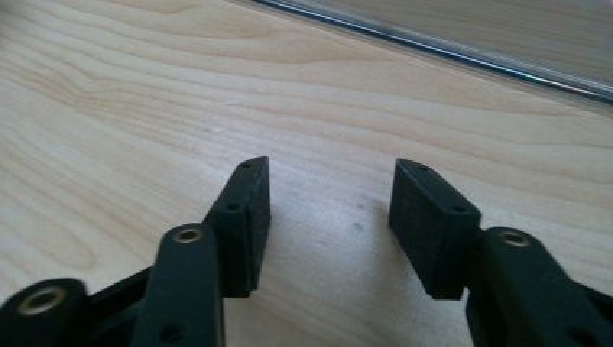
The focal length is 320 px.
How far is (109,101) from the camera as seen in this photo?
13.5cm

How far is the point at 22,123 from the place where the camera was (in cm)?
12.8

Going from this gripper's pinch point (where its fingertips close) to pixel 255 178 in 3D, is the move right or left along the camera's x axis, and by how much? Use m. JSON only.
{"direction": "left", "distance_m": 0.022}

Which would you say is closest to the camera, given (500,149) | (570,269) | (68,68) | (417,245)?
(417,245)

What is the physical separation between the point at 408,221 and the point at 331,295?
0.033 meters

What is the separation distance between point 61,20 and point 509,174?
22.4 cm

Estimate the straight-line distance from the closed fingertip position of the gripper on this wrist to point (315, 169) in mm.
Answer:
11

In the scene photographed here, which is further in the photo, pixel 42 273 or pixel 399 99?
pixel 399 99

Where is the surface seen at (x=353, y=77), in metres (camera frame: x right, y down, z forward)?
(0.022, -0.044, 0.143)

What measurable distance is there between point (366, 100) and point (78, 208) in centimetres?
11.8

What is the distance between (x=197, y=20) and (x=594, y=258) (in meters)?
0.195

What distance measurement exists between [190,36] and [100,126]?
0.062 meters

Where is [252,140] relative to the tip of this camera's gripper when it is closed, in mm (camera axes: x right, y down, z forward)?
(-30, -19, 12)

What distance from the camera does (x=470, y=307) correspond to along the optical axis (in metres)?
0.070

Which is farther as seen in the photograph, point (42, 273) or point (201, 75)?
point (201, 75)

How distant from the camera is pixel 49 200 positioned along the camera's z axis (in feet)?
0.365

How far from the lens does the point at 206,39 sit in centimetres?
15.5

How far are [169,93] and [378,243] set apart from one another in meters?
0.107

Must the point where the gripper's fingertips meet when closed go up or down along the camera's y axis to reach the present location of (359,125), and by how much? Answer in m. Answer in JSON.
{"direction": "up", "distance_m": 0.026}

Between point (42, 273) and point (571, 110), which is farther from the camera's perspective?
point (571, 110)

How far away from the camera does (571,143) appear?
0.125 metres

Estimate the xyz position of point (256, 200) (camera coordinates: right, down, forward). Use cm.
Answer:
(-1.2, 0.7, 7.7)

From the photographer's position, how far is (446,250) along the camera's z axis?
70mm

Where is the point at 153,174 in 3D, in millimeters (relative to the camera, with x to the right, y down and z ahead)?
(-57, 0, 117)

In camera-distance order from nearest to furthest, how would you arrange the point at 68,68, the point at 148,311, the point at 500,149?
the point at 148,311, the point at 500,149, the point at 68,68

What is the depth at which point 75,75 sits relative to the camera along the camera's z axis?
0.467ft

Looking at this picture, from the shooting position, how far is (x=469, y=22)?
16.3 cm
